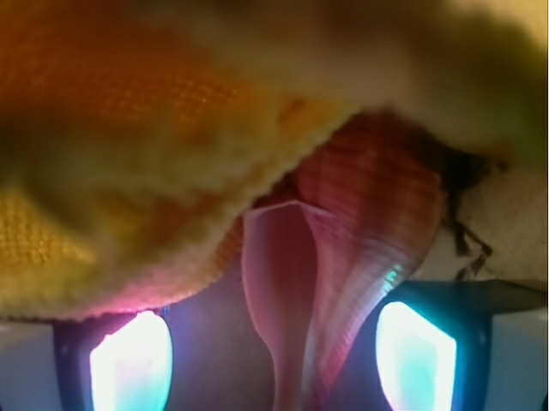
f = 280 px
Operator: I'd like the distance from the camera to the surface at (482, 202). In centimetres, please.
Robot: 6.8 centimetres.
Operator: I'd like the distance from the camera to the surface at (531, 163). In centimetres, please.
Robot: 6.8 centimetres.
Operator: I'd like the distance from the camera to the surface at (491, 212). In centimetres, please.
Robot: 6.8 centimetres.
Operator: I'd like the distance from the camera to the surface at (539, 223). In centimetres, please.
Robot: 6.9 centimetres.
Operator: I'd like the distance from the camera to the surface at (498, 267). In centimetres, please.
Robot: 6.9 centimetres.
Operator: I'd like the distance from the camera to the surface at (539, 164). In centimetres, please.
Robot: 6.8 centimetres.
